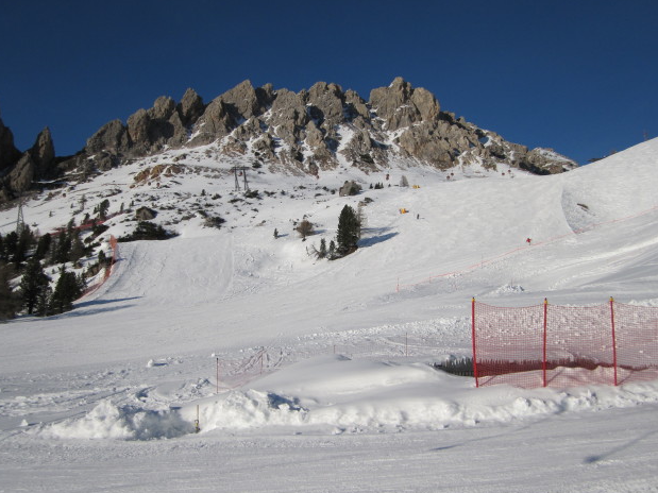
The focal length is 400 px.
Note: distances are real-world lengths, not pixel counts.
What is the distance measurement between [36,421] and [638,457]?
10.4 metres

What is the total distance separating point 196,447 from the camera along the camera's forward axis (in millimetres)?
6076

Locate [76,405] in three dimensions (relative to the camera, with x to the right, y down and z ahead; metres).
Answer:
(-6.13, 3.85, 9.59)

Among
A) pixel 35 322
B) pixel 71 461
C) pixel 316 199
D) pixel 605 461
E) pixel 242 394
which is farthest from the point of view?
pixel 316 199

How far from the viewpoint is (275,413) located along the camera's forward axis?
702cm

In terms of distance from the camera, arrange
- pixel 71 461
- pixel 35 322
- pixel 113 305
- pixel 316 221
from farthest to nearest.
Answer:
pixel 316 221 → pixel 113 305 → pixel 35 322 → pixel 71 461

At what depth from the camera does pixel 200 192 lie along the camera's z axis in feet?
248

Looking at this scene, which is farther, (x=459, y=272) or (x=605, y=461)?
(x=459, y=272)

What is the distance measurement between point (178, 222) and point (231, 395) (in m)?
52.6

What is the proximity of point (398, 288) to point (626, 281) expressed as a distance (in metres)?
11.1

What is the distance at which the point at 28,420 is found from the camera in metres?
8.36

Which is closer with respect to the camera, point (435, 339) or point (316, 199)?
point (435, 339)

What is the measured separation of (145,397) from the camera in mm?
9529

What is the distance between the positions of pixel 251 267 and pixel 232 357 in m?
24.2

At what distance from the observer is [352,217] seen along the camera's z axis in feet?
118

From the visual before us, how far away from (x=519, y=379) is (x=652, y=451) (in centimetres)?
278

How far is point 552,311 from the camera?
12326mm

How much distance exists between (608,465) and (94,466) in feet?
21.3

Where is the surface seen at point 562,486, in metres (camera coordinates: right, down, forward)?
(2.39, 2.45, 4.07)

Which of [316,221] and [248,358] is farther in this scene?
[316,221]

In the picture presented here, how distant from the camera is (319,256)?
119ft

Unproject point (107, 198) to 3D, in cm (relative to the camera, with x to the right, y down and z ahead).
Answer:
(-4324, -948, 7713)

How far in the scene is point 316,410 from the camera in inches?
276
